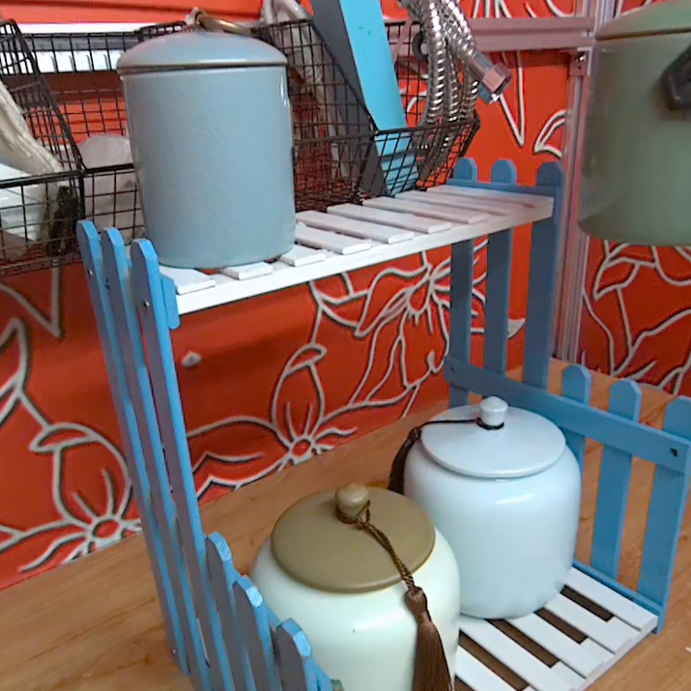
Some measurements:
### Not the length, the width: how wide is the grey-blue tea canister at pixel [206, 83]? Give it in cm. Return JSON.
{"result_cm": 7.3}

### What's the range from the camera to the grey-blue tea canister at pixel [206, 83]? Give it in cm. Return JSON.
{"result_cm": 27.5}

